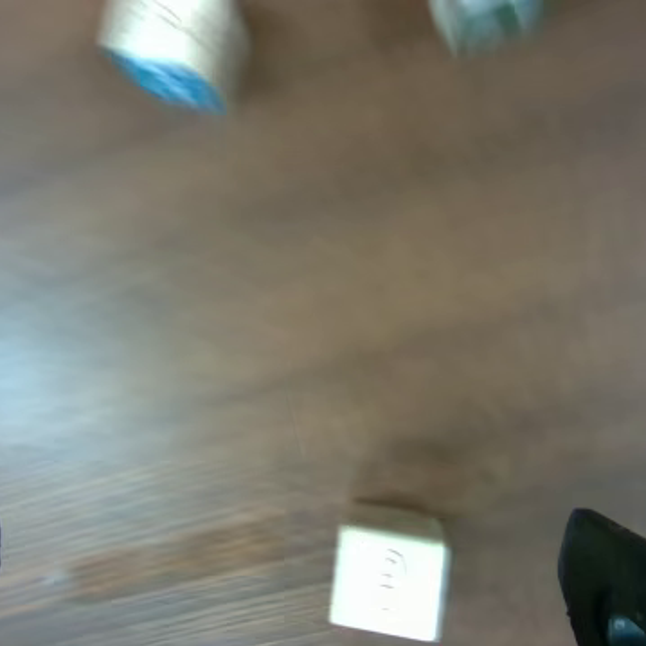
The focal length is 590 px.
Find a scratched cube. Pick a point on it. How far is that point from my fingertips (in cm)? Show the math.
Where the fingertips would meet: at (277, 536), depth ≈ 9.5 cm
Scratched cube: at (173, 42), depth ≈ 18.6 cm
Ahead = object depth − fingertip depth = 18.6 − 9.5 = 9.1 cm
Right of the fingertips ≈ -3.3 cm
Down from the fingertips ≈ -12.4 cm
Total distance = √(ahead² + right² + down²) = √(9.1² + (-3.3)² + (-12.4)²) = 15.7 cm
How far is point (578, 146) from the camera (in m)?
0.192
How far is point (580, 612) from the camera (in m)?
0.089
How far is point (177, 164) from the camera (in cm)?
21.4
